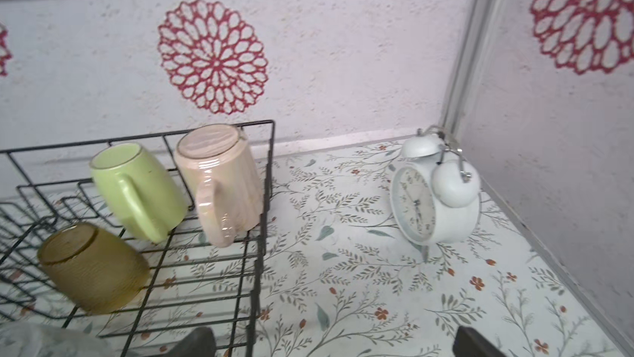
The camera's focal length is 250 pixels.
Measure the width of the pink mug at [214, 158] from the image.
80 mm
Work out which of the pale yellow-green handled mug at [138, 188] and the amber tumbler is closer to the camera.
The amber tumbler
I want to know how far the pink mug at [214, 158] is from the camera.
281 mm
